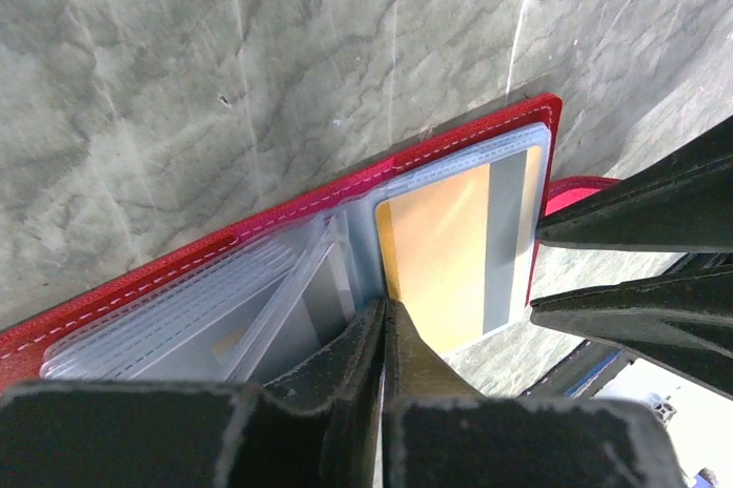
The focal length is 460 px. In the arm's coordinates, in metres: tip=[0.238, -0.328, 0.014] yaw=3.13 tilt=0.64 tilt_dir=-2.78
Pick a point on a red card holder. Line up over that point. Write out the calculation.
Red card holder: at (0, 363)
Where the gripper would land: (377, 299)
Offset right in the picture ~ -0.090 m
Offset up in the picture ~ 0.031 m (as if seen from straight overhead; perspective puts the point's pixel below the landing spot)
Picture right, in the arm's axes = (cos(yaw), sin(yaw)) = (cos(3.13), sin(3.13)) = (-1.000, 0.012)
Picture up, in the arm's axes = (-sin(yaw), cos(yaw)) = (-0.012, -1.000)
Move = offset right * picture right + offset up * picture up = -0.090 * (-1.000, 0.012) + 0.031 * (-0.012, -1.000) = (0.090, -0.032) m
New position = tip + move = (0.238, -0.328) + (0.090, -0.032) = (0.328, -0.360) m
Distance to move = sqrt(0.090**2 + (-0.032)**2) = 0.096 m
Already lined up (within 0.02 m)? 0.096 >= 0.02, so no
